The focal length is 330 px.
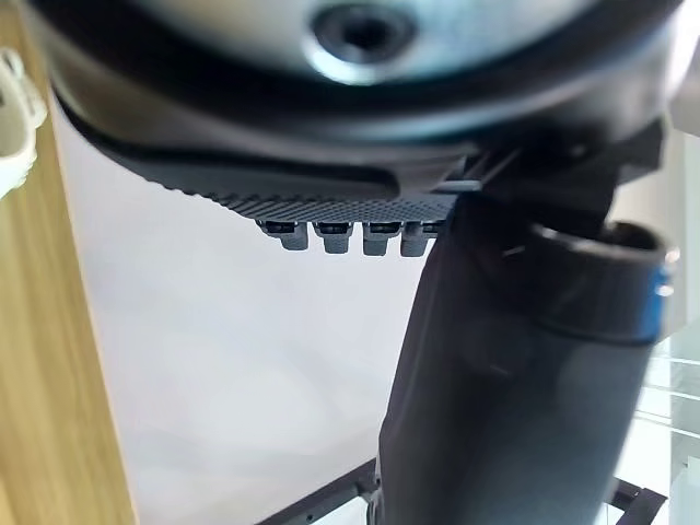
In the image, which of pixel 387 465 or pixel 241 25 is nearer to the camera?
pixel 241 25

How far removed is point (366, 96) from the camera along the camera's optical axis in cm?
4.4

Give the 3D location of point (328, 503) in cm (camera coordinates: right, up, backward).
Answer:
(-4.5, -28.1, -41.3)

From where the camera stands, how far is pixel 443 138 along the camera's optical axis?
0.048 metres

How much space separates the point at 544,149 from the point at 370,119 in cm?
2.7

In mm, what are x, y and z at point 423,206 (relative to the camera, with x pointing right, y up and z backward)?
(13, 16, -69)

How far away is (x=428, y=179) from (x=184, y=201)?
0.344 m

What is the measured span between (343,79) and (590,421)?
0.054m

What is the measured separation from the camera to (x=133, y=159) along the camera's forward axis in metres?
0.057

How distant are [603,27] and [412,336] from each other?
5.2 cm

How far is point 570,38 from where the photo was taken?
0.121 feet

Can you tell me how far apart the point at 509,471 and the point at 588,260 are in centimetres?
3.1

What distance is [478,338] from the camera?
0.050 meters

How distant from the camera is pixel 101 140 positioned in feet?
0.178

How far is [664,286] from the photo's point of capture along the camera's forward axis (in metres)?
0.039

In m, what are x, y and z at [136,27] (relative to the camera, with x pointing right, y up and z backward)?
(-0.027, 0.030, -0.038)

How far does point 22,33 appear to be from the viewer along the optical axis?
0.714ft

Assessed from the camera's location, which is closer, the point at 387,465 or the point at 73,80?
the point at 73,80

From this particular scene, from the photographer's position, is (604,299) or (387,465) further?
(387,465)

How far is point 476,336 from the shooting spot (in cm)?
5.0
